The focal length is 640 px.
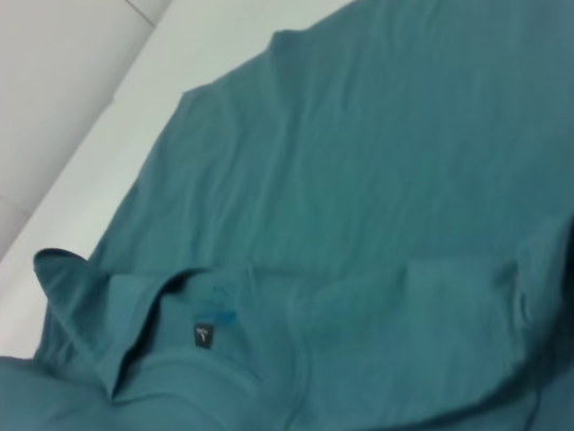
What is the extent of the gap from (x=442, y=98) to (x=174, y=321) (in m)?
0.232

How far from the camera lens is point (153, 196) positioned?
60.8 centimetres

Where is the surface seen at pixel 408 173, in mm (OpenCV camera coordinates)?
(71, -24, 380)

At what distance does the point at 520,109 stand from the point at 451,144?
4.1cm

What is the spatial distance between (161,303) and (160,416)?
96 mm

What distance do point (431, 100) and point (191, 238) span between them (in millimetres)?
218

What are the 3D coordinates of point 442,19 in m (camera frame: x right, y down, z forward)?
(0.106, -0.133, 0.442)

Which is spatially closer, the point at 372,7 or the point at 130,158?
the point at 372,7

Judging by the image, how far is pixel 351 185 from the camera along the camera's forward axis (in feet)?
1.343

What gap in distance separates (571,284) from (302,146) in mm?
245

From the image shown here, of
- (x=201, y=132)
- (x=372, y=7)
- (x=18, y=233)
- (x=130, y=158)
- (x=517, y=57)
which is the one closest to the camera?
(x=517, y=57)

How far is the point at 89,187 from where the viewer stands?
81.7 centimetres

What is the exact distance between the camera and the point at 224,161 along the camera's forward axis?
1.805 feet

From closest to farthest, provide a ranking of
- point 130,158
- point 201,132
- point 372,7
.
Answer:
1. point 372,7
2. point 201,132
3. point 130,158

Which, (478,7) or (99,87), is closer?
(478,7)

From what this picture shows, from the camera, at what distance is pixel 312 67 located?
1.758 ft

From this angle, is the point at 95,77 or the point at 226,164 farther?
the point at 95,77

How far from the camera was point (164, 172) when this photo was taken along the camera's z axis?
62.4 centimetres

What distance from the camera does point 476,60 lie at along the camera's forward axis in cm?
39.2

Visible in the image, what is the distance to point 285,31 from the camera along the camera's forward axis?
61.9cm

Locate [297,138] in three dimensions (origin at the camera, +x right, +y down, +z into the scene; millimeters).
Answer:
(8, -58, 485)

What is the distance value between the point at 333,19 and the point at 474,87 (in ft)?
0.708

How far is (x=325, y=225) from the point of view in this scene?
0.405 metres
